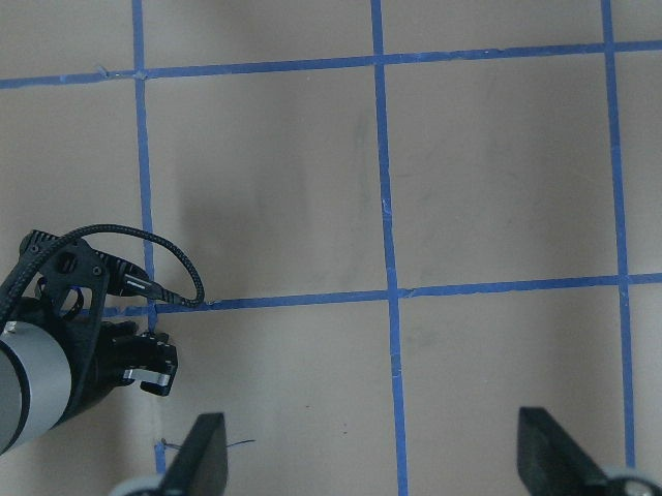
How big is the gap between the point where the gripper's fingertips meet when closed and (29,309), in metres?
0.271

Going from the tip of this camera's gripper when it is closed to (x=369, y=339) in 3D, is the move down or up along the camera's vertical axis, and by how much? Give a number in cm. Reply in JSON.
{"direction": "down", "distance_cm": 3.6}

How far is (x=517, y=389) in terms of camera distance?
494 mm

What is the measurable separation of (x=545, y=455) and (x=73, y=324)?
0.303 meters

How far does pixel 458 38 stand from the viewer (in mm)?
489

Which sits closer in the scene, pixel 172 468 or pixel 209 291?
pixel 172 468

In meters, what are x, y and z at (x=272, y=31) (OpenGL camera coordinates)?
(-0.061, 0.220, -0.487)

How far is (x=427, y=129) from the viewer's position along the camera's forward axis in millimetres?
490

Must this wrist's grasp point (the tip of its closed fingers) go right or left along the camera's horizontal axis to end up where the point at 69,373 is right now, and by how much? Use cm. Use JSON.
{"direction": "left", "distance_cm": 18.0}

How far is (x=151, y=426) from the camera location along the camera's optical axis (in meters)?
0.491

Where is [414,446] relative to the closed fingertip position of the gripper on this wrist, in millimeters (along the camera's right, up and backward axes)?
(72, -147, -334)

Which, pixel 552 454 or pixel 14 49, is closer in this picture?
pixel 552 454

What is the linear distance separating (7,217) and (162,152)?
17.2cm

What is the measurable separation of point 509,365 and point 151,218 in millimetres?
395

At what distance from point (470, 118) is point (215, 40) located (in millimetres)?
270

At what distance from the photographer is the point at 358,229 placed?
0.490 meters

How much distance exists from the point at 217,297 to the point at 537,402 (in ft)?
1.133

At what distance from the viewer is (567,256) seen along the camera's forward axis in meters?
0.493

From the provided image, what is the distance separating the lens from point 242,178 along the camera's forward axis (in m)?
0.489

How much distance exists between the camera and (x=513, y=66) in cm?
49.0

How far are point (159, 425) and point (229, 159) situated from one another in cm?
28.0

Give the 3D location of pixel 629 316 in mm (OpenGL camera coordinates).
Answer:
(305, -71, -494)

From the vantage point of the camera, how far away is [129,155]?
19.18 inches

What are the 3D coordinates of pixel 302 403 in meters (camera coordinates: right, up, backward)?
(-0.031, -0.159, -0.492)

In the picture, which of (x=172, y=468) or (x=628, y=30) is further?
(x=628, y=30)
